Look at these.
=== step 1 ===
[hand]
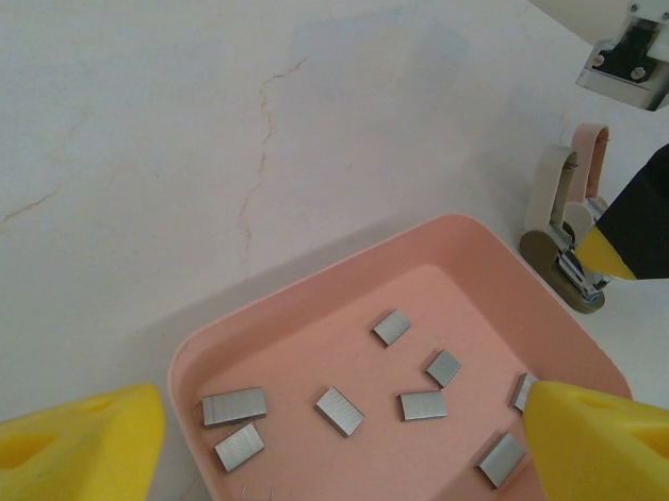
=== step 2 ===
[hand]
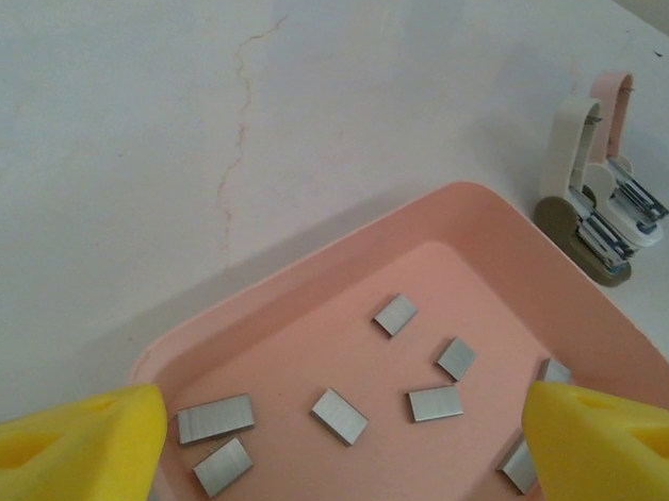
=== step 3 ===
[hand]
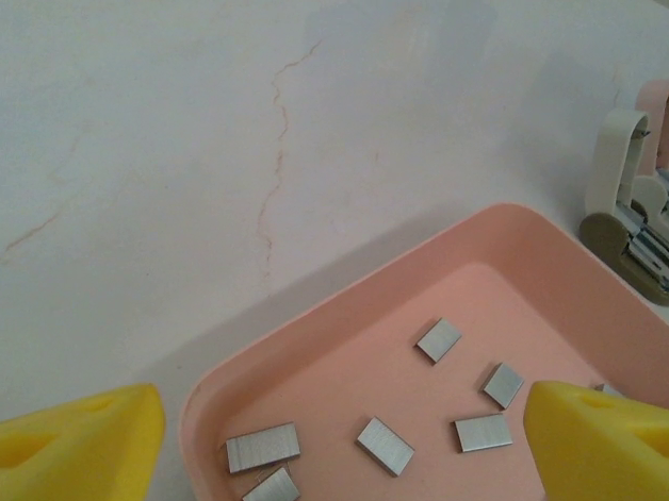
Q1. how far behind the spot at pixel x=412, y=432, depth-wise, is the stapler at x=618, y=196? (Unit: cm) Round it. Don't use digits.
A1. Six centimetres.

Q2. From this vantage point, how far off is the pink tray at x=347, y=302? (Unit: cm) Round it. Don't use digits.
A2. Seventeen centimetres.

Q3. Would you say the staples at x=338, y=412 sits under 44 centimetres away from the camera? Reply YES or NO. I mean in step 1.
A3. YES.

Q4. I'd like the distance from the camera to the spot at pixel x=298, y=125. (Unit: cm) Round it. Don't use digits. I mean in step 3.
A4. Twenty-seven centimetres.

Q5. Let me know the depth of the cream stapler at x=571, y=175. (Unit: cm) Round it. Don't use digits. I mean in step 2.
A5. Twenty-four centimetres.

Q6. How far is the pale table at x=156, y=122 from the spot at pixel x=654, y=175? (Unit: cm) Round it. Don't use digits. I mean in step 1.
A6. Twenty-nine centimetres.

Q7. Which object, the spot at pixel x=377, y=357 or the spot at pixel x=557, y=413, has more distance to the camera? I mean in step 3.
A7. The spot at pixel x=377, y=357.

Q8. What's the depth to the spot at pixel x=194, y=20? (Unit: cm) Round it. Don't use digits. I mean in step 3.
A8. Thirty-three centimetres.

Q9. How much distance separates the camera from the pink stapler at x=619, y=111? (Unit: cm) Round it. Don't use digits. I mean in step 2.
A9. Twenty-six centimetres.

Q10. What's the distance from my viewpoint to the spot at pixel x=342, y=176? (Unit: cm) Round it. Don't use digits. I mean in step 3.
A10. Twenty-five centimetres.

